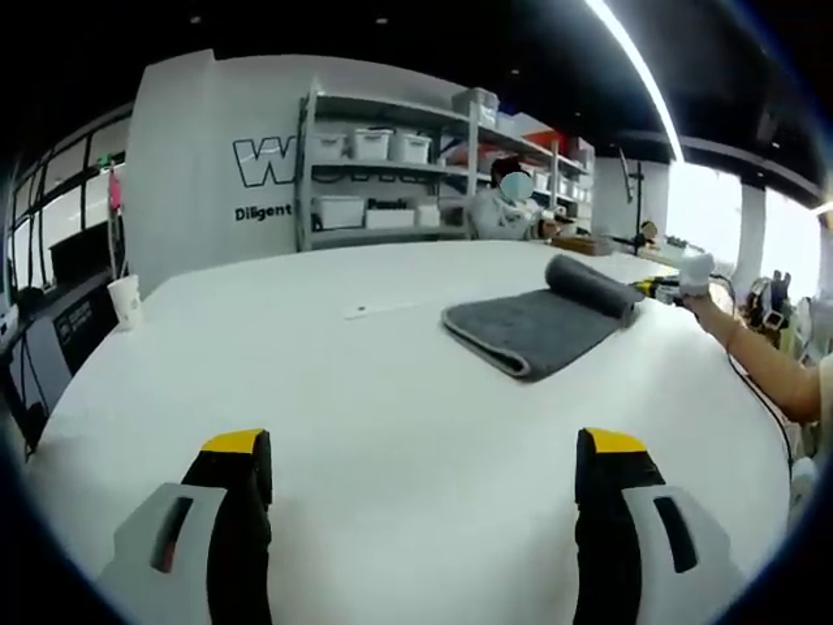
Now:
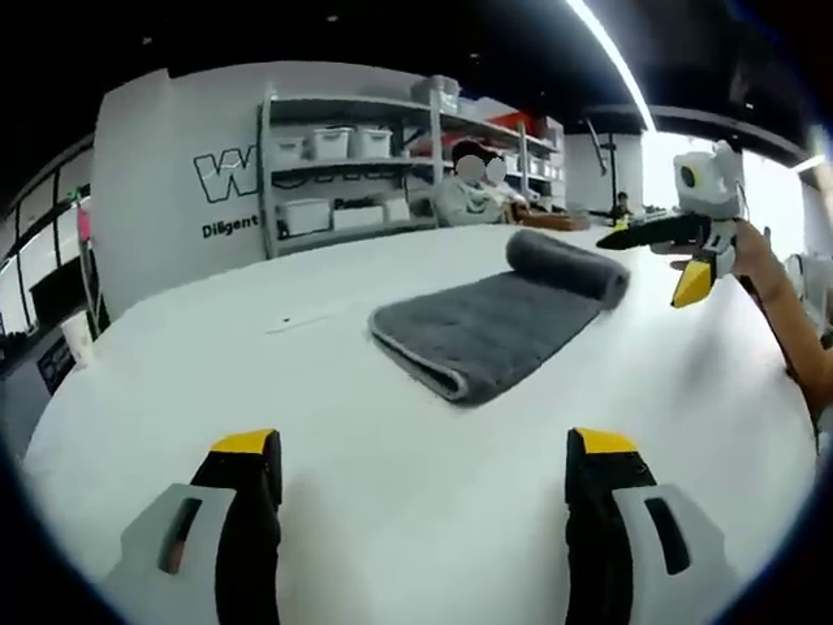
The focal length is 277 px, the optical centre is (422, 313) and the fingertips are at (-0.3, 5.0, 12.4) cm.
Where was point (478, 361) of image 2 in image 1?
[533, 352]
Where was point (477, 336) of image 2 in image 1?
[529, 336]
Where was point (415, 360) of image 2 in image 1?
[486, 347]
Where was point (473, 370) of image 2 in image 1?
[531, 357]
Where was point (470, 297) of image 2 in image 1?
[519, 306]
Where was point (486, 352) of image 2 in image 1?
[537, 347]
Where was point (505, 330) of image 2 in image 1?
[549, 334]
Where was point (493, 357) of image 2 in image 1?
[542, 351]
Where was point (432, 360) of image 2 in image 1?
[501, 348]
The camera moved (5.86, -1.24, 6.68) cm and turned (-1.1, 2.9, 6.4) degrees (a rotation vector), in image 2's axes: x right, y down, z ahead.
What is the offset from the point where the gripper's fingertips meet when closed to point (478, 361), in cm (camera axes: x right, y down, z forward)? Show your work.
Same point in image 1: (533, 352)
Lens distortion: too large to triangulate
Depth ~ 19.2 cm
Right of the camera = (x - centre x) * depth / focal length = (478 - 422) * 19.2 / 277 = 3.9 cm
Down from the camera = (y - centre y) * depth / focal length = (361 - 313) * 19.2 / 277 = 3.3 cm
Offset = (right, down, depth) - fingertips = (3.9, 3.3, 19.2) - (-0.3, 5.0, 12.4) = (4.2, -1.7, 6.8) cm
Would the fingertips close on that exact spot? no
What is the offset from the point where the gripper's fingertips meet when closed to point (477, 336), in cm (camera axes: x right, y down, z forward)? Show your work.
Same point in image 1: (529, 336)
Lens distortion: too large to triangulate
Depth ~ 22.7 cm
Right of the camera = (x - centre x) * depth / focal length = (477 - 422) * 22.7 / 277 = 4.5 cm
Down from the camera = (y - centre y) * depth / focal length = (336 - 313) * 22.7 / 277 = 1.9 cm
Offset = (right, down, depth) - fingertips = (4.5, 1.9, 22.7) - (-0.3, 5.0, 12.4) = (4.8, -3.1, 10.3) cm
Would the fingertips close on that exact spot? no
